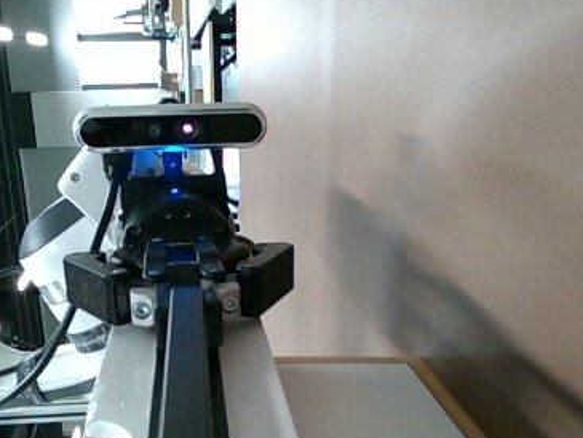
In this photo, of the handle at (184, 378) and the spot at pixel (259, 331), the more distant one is the spot at pixel (259, 331).
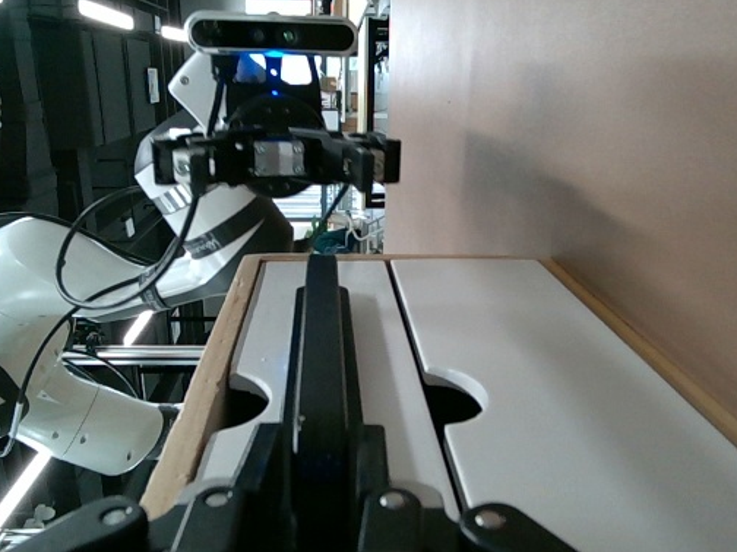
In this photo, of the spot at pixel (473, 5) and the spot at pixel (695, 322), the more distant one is the spot at pixel (473, 5).
